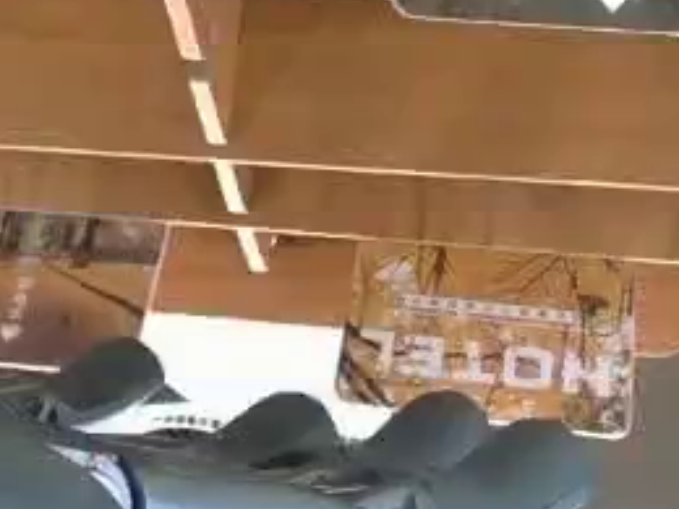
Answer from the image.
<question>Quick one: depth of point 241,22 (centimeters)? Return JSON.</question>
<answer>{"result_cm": 21.0}</answer>
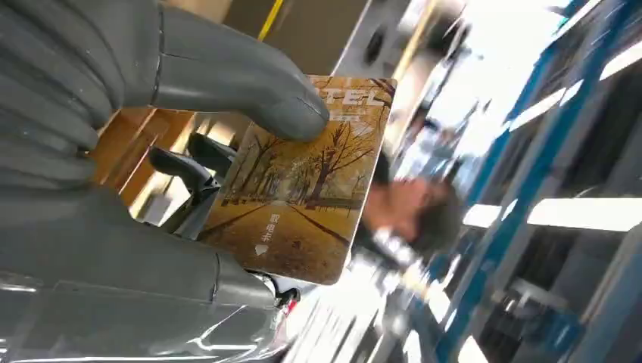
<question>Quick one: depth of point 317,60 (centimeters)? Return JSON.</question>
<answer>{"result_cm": 35.9}</answer>
